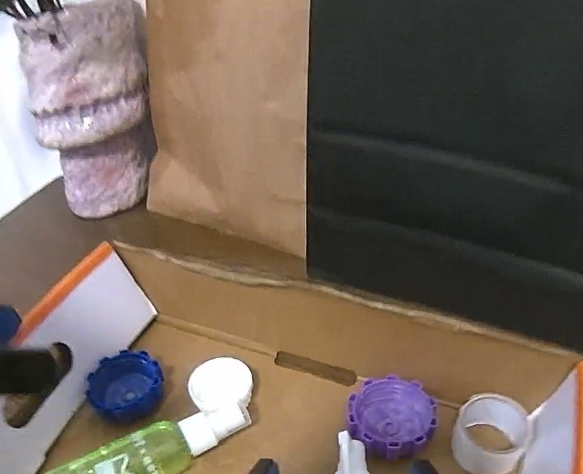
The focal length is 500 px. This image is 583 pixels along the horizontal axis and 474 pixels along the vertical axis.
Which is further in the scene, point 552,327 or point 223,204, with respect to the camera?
point 223,204

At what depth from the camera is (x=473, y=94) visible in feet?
0.96

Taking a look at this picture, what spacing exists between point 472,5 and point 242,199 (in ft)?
0.87

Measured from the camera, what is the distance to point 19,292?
0.44 meters

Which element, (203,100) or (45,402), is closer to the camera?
(45,402)

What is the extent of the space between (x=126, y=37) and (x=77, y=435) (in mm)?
376

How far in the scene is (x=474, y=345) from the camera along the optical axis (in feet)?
0.87

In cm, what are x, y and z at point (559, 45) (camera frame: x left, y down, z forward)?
(-14.9, -12.2, 24.9)

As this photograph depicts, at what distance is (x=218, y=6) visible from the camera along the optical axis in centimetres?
39.8

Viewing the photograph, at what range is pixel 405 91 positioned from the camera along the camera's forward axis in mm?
315

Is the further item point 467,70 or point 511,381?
point 467,70

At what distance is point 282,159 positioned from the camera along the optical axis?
1.374 feet

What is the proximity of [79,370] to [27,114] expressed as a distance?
1.747 feet

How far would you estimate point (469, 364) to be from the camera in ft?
0.90

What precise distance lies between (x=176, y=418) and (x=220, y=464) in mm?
47

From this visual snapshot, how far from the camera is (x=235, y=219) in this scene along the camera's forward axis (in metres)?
0.47

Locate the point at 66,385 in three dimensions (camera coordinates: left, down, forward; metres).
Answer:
(0.154, 0.092, 0.301)

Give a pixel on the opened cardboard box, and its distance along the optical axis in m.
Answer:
[223, 284], 0.330 m
